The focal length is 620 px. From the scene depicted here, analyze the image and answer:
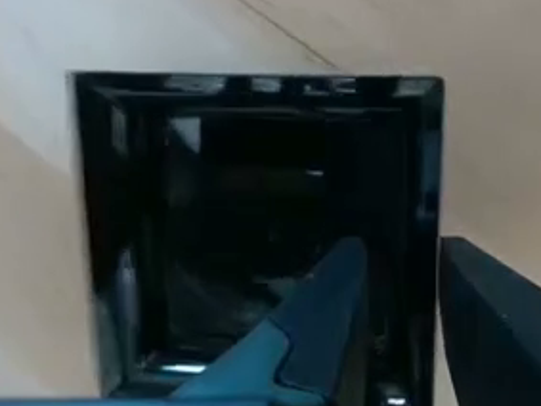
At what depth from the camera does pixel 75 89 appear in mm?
113

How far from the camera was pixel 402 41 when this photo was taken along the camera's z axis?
109 mm

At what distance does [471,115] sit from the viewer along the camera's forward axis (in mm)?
109

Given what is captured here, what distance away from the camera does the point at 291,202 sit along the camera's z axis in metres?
0.113

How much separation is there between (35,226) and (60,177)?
13 millimetres

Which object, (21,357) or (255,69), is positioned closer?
(255,69)

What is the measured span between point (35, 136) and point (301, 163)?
6.0 centimetres

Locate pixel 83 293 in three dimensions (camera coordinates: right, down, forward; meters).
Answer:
(-0.040, 0.019, 0.143)

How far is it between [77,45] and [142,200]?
0.035 metres

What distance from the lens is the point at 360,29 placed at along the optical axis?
11.1 centimetres

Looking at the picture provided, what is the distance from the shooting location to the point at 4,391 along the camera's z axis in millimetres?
156

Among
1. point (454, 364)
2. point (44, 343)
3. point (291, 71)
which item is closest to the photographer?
point (454, 364)

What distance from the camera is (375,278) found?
0.111 metres

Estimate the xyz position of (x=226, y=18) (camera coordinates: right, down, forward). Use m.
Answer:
(-0.008, -0.035, 0.118)

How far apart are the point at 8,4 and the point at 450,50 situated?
0.290 feet

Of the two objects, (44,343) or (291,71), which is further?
(44,343)

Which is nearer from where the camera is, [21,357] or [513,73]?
[513,73]

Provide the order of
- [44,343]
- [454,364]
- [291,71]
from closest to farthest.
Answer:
1. [454,364]
2. [291,71]
3. [44,343]

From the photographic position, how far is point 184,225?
0.121 meters

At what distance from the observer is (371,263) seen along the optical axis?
11.1cm

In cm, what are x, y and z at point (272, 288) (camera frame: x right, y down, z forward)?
(0.1, 1.6, 12.0)

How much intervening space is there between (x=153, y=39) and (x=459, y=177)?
65mm
